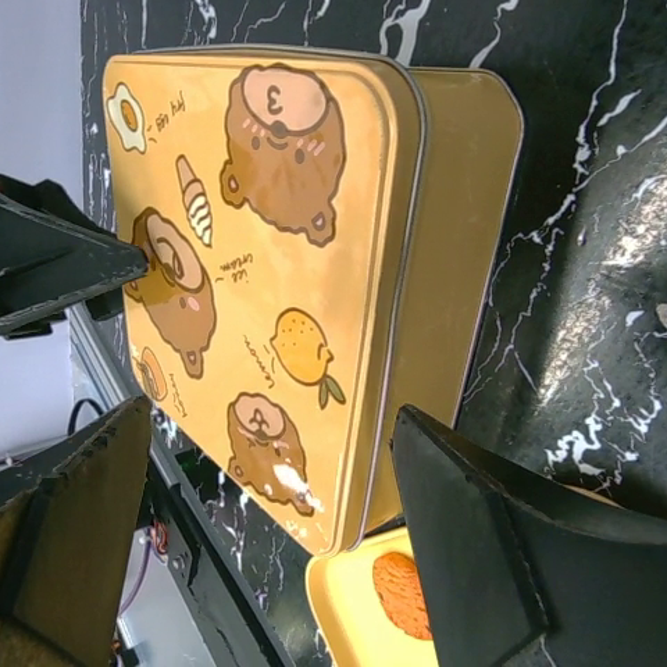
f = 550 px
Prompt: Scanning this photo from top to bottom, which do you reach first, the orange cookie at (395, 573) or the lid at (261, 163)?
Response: the lid

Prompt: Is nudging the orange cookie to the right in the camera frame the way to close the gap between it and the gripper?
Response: no

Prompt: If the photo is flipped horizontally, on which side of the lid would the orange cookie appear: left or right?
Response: left

